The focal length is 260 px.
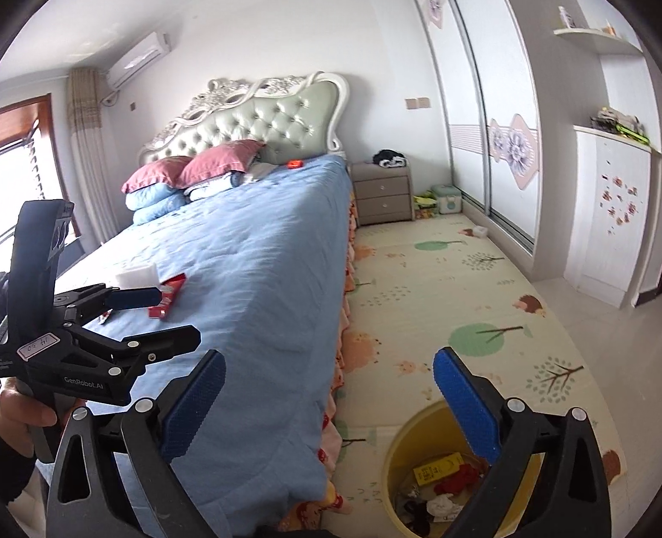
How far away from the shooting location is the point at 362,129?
6.121 ft

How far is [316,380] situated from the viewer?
43.9 centimetres

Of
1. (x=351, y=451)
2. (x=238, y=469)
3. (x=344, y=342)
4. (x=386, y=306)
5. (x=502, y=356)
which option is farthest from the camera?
(x=386, y=306)

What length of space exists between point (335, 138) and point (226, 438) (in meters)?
2.014

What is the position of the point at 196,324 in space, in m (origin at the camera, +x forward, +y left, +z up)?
(0.297, 0.170, -0.069)

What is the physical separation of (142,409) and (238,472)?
195 mm

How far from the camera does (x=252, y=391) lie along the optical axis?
0.870 feet

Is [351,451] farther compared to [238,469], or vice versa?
[351,451]

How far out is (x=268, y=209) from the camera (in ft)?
2.429

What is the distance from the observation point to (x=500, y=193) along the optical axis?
48.27 inches

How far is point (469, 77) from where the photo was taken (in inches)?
43.43

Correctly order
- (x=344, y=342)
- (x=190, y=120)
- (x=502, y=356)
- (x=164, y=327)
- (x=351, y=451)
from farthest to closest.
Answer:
(x=190, y=120), (x=344, y=342), (x=502, y=356), (x=351, y=451), (x=164, y=327)

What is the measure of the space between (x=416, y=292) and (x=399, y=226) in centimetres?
80.3

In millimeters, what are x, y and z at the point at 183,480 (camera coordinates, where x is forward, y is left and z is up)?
(133, 119, -169)

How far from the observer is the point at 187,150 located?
1940 mm

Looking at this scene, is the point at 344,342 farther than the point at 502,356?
Yes

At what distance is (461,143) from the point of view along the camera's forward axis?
1.570 meters

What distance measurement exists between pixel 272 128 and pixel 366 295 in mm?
1518

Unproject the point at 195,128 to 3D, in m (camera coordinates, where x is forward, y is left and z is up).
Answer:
(1.847, 1.182, 1.253)

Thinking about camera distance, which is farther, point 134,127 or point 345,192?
point 134,127

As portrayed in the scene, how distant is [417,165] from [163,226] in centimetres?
187.8

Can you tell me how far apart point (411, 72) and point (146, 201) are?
2.325 m

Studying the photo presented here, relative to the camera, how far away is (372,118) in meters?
1.813
